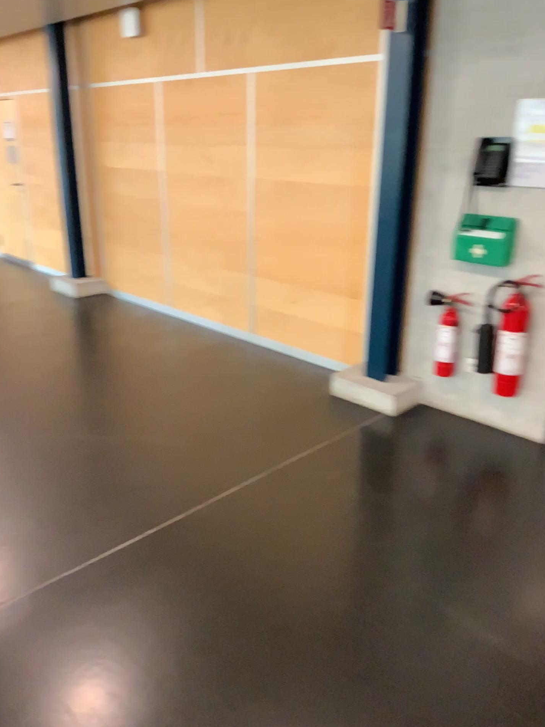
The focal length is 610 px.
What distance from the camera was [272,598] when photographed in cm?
225

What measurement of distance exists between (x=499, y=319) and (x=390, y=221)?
2.82 ft

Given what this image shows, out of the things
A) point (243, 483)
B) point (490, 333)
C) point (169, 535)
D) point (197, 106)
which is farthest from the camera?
point (197, 106)

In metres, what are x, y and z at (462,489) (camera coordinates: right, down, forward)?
(0.93, 0.61, 2.98)

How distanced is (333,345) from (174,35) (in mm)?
2730

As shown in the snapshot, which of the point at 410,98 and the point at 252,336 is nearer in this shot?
the point at 410,98

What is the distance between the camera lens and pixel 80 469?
3108 millimetres

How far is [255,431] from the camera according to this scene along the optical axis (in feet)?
11.6

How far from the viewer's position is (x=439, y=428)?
11.8 ft

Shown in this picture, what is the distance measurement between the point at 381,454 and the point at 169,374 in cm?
175

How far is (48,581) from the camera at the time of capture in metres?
2.32

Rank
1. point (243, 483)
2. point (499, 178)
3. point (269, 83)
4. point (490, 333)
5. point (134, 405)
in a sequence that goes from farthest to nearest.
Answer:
point (269, 83)
point (134, 405)
point (490, 333)
point (499, 178)
point (243, 483)

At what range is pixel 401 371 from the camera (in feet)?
12.8

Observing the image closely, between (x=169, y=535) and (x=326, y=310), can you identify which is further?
(x=326, y=310)

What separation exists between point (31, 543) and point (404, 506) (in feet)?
5.39

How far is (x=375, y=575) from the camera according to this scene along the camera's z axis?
7.80 feet

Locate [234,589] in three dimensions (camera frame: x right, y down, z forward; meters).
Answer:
(-0.14, 0.85, 2.30)

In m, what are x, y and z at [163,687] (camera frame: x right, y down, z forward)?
(-0.34, 1.00, 1.88)

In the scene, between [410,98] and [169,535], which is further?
[410,98]

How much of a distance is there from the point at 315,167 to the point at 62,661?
11.0 ft

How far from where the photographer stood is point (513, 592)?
7.53 ft

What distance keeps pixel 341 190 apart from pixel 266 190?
70 centimetres

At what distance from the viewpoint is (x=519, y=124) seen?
10.2 ft
